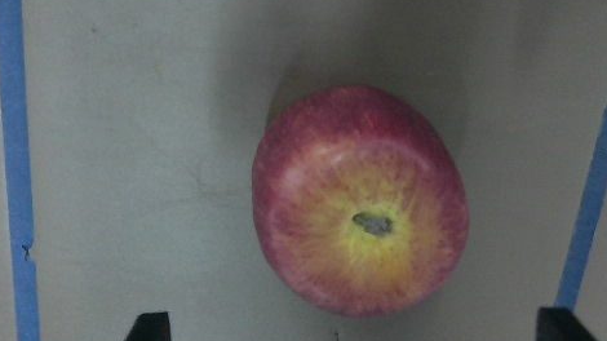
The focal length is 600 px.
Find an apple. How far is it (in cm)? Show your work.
Pixel: (360, 216)
Edge pixels: (321, 92), (394, 312)
Size in the image = sqrt((394 - 321)^2 + (312 - 92)^2) = 232 px
Real size ≈ 7.7 cm
Depth = focal length * real size / size in the image = 600 * 7.7 / 232 = 19.9 cm
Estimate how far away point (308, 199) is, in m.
0.18
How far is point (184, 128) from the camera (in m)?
0.24
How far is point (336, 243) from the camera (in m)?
0.19
